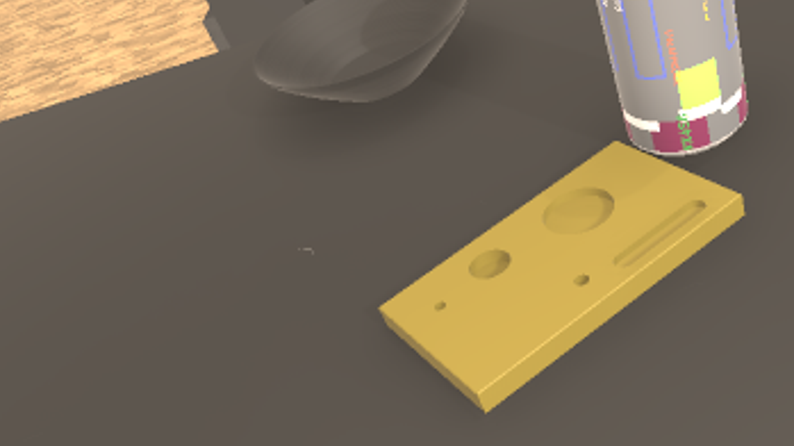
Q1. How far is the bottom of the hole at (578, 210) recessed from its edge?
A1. 4 millimeters

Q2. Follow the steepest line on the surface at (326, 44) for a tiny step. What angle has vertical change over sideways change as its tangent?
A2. 40 degrees

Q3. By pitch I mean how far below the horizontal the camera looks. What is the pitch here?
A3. 33 degrees

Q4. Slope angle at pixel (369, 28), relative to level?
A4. 39 degrees

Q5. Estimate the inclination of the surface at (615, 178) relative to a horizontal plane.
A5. 1 degree

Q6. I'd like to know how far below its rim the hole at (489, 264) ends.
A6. 6 millimeters

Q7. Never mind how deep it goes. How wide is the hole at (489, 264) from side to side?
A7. 18 millimeters

